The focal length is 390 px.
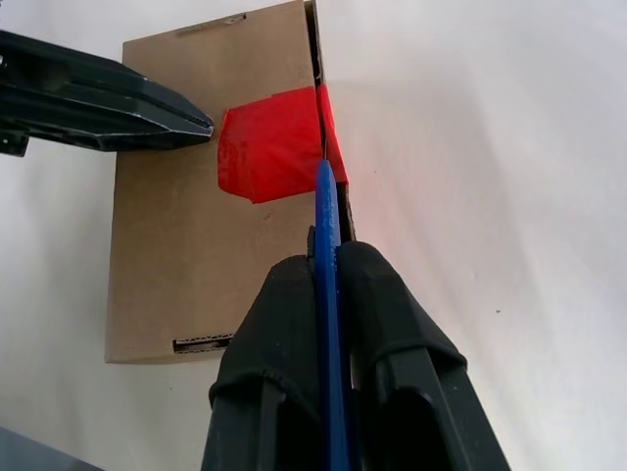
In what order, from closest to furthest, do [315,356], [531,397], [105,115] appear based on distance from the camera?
[315,356]
[105,115]
[531,397]

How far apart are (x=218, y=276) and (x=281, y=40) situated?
96mm

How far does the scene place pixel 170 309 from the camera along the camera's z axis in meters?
0.12

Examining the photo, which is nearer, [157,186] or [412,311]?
[412,311]

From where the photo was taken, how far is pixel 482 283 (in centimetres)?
18.6

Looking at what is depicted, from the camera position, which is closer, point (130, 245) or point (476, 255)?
point (130, 245)

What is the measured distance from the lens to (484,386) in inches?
6.85

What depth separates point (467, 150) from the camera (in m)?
0.20

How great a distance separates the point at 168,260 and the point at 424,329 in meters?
0.10

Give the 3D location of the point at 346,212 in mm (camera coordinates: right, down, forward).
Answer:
(14, -6, 130)

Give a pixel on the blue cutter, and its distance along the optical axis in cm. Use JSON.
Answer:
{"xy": [326, 210], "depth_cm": 9.6}

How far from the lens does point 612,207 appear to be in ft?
0.60

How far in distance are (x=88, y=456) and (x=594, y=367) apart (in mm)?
243

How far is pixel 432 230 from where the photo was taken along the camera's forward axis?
0.647 ft

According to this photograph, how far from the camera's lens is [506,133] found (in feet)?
0.67

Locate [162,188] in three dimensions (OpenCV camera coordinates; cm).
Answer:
(-5.3, -1.6, 14.2)

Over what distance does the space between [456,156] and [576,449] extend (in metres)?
0.15

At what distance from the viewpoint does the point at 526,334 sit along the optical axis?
0.578ft
